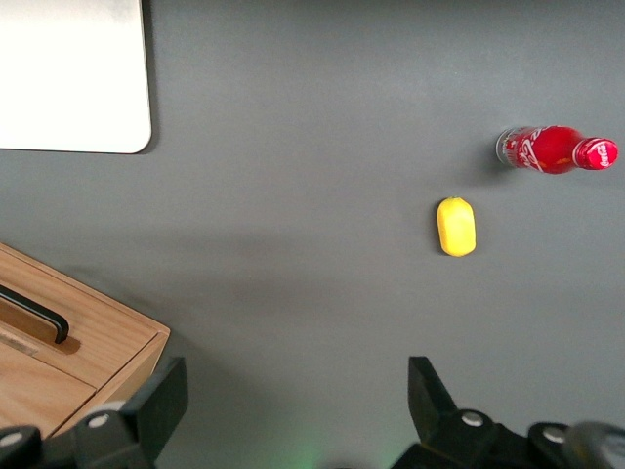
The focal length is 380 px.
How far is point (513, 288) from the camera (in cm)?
55.0
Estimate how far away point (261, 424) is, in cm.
64.8
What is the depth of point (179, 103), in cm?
51.6
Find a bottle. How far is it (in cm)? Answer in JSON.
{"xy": [557, 149], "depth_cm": 37.2}
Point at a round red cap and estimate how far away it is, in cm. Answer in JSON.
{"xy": [593, 153], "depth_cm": 32.8}
